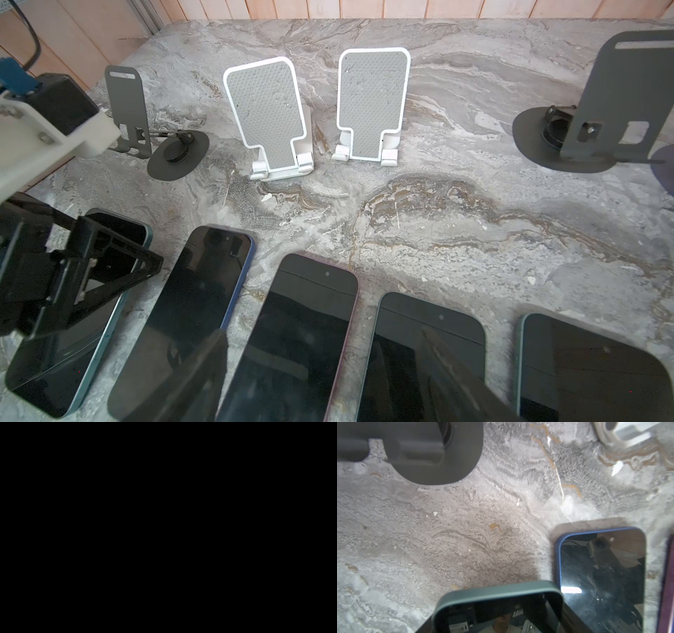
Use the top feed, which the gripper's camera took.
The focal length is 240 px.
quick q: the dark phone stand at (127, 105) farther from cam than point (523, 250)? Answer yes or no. yes
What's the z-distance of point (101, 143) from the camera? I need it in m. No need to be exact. roughly 0.17 meters
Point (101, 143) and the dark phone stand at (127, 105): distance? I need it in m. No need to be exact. roughly 0.10 meters
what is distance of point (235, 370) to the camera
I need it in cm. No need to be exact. roughly 17 centimeters
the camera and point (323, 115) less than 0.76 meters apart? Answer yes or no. yes
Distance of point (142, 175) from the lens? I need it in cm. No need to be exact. roughly 31 centimeters
